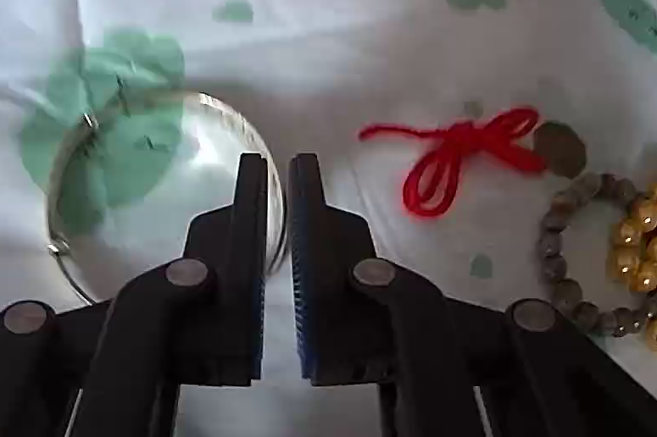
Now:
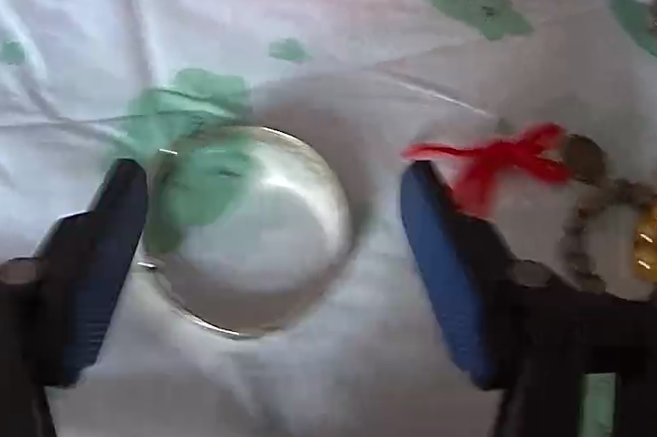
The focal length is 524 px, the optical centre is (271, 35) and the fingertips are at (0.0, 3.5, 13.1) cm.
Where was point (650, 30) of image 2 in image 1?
[635, 14]
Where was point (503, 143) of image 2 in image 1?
[469, 126]
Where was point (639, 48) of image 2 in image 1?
[623, 32]
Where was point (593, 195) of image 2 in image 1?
[572, 189]
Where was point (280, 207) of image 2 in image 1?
[210, 186]
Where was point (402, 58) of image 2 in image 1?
[362, 27]
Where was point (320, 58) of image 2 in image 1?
[270, 22]
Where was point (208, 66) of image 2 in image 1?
[142, 26]
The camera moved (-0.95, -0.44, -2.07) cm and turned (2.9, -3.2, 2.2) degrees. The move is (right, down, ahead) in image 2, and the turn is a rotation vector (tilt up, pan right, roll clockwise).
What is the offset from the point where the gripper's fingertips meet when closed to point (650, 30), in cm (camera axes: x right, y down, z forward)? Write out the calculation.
In image 1: (635, 14)
Lens distortion: too large to triangulate
Estimated depth ≈ 23.2 cm
Right of the camera ≈ 20.9 cm
Down from the camera ≈ -0.3 cm
From the fingertips = (right, down, depth) - fingertips = (20.9, -0.3, 23.2) - (0.0, 3.5, 13.1) = (20.9, -3.8, 10.1) cm
Would the fingertips close on that exact spot? no
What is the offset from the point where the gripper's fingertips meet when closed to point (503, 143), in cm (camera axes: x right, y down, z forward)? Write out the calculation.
In image 1: (469, 126)
Lens distortion: too large to triangulate
Estimated depth ≈ 17.0 cm
Right of the camera ≈ 8.2 cm
Down from the camera ≈ 3.9 cm
From the fingertips = (right, down, depth) - fingertips = (8.2, 3.9, 17.0) - (0.0, 3.5, 13.1) = (8.2, 0.4, 3.9) cm
Would the fingertips close on that exact spot? no
